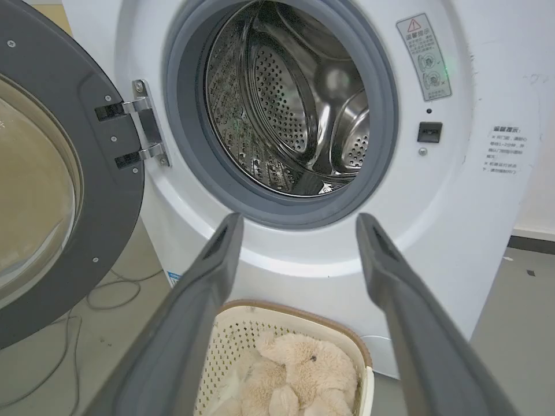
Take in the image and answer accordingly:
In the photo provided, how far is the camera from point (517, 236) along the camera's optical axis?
0.757m

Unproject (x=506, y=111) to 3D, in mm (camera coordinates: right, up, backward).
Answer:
(206, 87, -238)

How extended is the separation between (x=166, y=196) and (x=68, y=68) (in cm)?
23.6

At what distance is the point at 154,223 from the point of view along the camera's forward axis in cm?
58.8

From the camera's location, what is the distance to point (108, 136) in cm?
42.1

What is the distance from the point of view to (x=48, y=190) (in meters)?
0.386

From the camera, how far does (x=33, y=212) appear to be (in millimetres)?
382

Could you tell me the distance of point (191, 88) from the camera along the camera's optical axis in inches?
17.27

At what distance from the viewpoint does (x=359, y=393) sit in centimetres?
39.9

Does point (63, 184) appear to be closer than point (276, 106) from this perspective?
Yes

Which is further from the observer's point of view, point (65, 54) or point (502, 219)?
point (65, 54)

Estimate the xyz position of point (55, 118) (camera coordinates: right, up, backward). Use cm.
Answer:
(-28.4, 11.5, -37.1)

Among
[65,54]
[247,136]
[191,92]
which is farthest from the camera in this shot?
[247,136]

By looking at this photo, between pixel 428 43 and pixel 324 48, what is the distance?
0.414 m

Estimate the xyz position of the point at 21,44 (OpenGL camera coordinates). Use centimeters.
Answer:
(-29.5, 18.8, -32.5)

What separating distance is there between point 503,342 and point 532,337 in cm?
6.9

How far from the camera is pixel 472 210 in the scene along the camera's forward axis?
0.967 feet

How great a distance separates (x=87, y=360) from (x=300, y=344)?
533 millimetres

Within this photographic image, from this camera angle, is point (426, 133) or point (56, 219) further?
point (56, 219)

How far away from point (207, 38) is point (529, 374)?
80.9cm

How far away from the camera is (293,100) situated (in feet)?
2.300

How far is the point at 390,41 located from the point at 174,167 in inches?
15.07

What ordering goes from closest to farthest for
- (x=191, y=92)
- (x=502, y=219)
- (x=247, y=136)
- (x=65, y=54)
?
(x=502, y=219)
(x=65, y=54)
(x=191, y=92)
(x=247, y=136)
